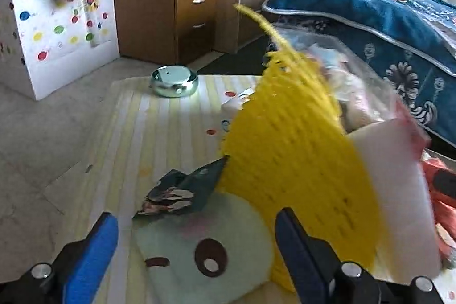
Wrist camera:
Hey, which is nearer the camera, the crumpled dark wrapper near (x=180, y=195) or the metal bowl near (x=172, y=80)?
Pretty sure it's the crumpled dark wrapper.

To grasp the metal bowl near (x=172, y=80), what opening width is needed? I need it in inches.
That'd be about 2.7 inches.

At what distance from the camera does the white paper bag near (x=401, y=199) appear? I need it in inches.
Roughly 4.4 inches.

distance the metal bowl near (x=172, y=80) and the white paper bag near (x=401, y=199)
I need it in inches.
Roughly 12.4 inches.

